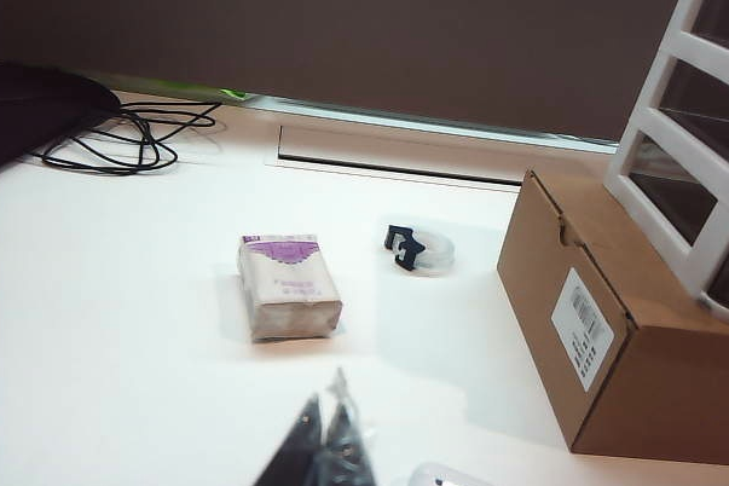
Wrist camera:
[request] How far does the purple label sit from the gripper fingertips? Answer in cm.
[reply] Around 27.1 centimetres to the purple label.
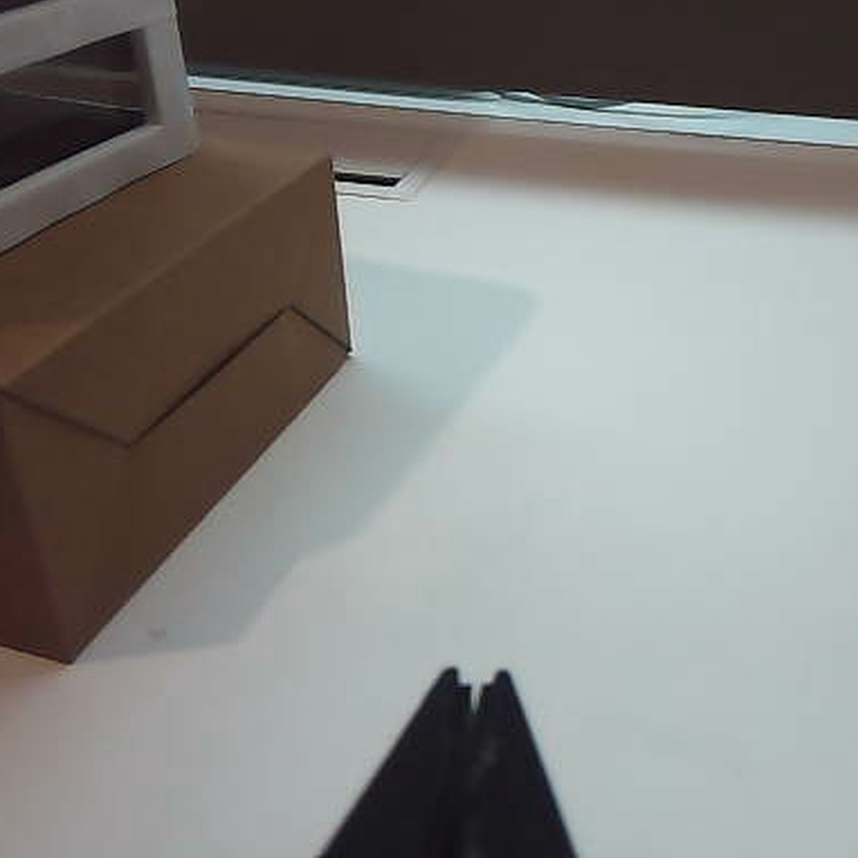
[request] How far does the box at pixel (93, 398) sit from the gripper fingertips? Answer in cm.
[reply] Around 21.6 centimetres to the box.
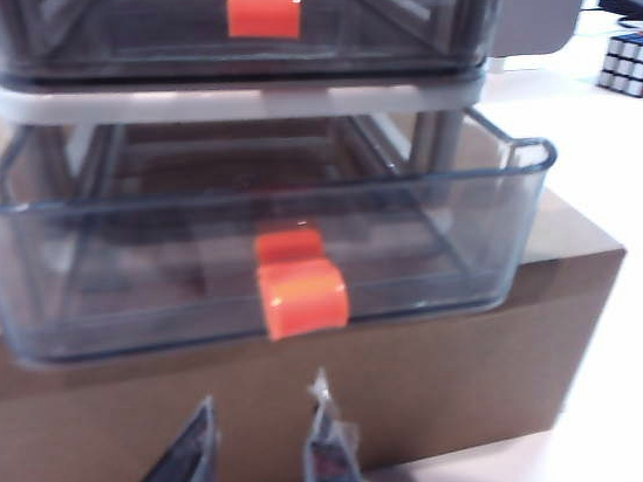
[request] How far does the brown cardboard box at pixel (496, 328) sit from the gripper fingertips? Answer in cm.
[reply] Around 10.6 centimetres to the brown cardboard box.
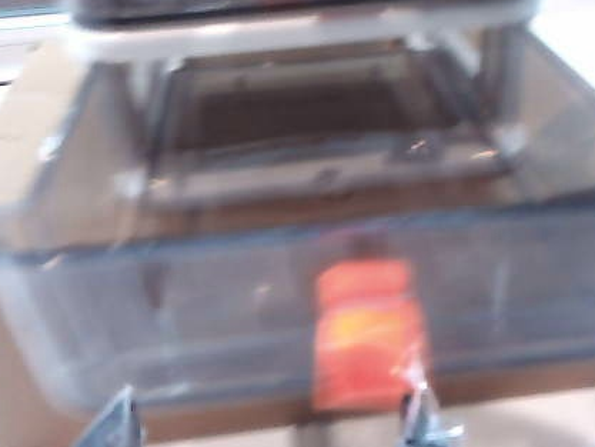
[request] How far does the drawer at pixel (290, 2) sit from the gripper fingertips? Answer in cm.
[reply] Around 11.1 centimetres to the drawer at pixel (290, 2).
